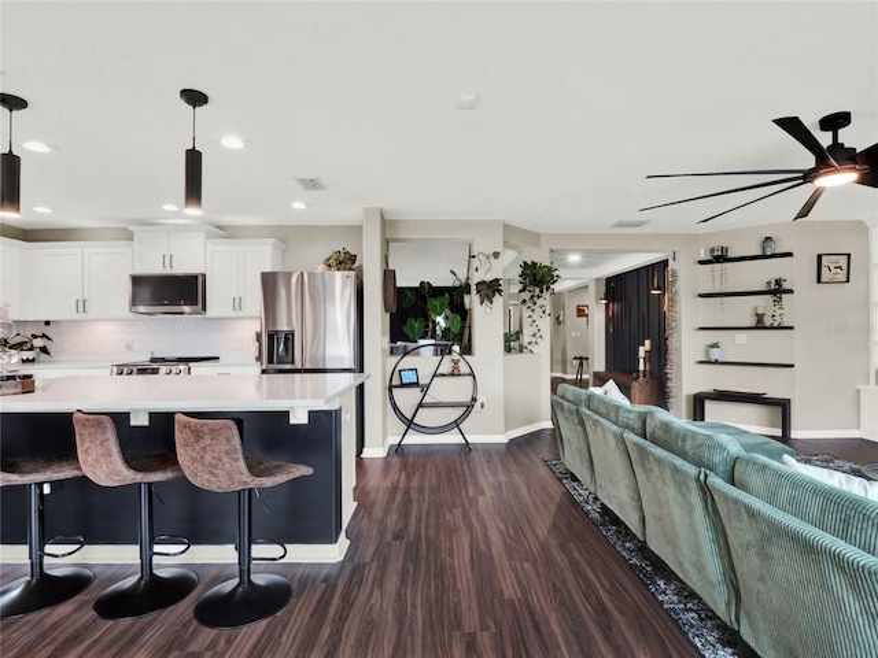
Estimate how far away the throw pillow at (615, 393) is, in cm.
366.0
